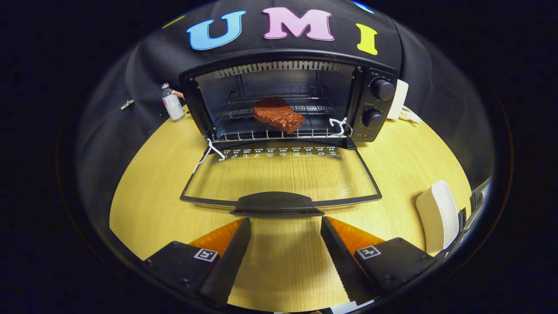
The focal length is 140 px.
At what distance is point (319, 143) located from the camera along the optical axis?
0.817ft

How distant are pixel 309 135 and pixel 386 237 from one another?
22.5cm

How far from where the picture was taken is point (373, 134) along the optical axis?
0.22 metres

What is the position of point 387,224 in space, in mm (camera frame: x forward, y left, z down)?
(146, -151, 102)

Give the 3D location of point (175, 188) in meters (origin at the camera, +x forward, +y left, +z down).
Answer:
(0.214, 0.210, 0.056)

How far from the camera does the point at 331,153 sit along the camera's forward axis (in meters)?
0.24

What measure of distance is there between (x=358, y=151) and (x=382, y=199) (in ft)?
0.35

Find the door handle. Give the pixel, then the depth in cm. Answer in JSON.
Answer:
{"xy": [275, 203], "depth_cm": 14.1}

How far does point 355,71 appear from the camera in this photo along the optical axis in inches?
5.44

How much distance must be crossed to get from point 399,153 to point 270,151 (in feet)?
0.93

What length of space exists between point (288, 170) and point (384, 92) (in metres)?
0.21

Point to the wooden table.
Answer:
(148,192)

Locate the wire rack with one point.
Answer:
(270, 133)

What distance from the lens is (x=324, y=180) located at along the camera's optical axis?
208mm

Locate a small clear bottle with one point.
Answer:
[172,102]

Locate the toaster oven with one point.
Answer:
(287, 93)

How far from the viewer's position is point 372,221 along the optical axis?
0.15m

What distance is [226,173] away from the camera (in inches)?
9.10

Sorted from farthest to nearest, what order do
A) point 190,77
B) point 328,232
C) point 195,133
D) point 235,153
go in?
point 195,133 → point 235,153 → point 190,77 → point 328,232

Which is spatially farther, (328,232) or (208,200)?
(208,200)

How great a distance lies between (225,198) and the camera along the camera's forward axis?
0.646 feet

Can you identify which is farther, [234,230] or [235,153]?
[235,153]
